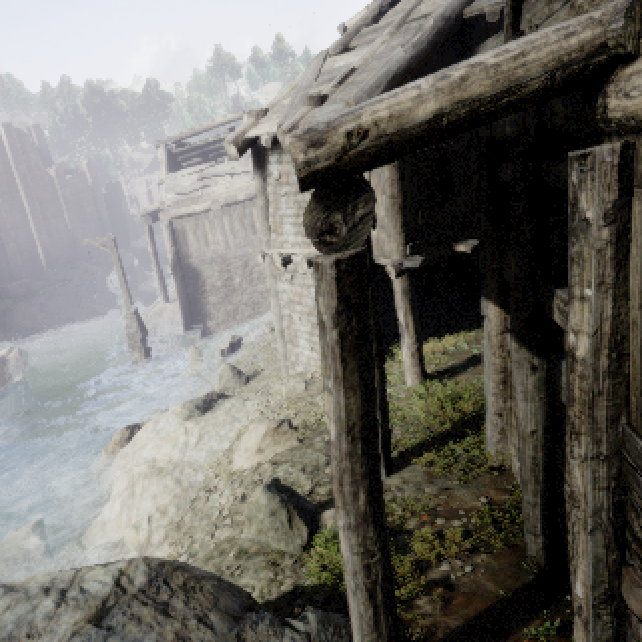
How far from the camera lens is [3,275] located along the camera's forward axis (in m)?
52.9

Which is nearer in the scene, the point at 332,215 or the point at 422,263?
the point at 332,215

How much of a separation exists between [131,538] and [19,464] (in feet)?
33.0

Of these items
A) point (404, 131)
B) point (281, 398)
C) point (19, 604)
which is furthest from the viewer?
point (281, 398)

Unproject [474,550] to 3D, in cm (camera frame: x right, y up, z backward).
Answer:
(196, -294, -800)

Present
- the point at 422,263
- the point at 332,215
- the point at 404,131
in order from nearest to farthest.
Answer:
the point at 404,131 < the point at 332,215 < the point at 422,263

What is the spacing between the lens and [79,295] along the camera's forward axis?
51949 millimetres

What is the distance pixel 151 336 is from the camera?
3115cm

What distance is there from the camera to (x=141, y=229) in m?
74.8

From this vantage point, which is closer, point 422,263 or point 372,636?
point 372,636

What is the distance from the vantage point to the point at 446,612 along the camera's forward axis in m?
6.96

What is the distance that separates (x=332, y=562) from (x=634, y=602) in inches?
161

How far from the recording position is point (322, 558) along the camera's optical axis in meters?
7.88

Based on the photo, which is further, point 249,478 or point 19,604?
point 249,478

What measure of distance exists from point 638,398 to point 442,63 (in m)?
16.8

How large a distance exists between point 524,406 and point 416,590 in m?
2.48

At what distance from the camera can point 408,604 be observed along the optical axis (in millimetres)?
7187

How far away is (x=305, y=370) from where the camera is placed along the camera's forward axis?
17162 mm

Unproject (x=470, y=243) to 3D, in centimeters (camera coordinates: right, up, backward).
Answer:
(315, 159, -1376)

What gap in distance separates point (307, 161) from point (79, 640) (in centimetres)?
429

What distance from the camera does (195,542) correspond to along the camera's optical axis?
10.6 meters

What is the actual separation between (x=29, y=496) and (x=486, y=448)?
42.0 feet

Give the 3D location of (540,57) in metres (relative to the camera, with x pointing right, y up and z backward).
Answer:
(1.47, 1.75, -4.46)
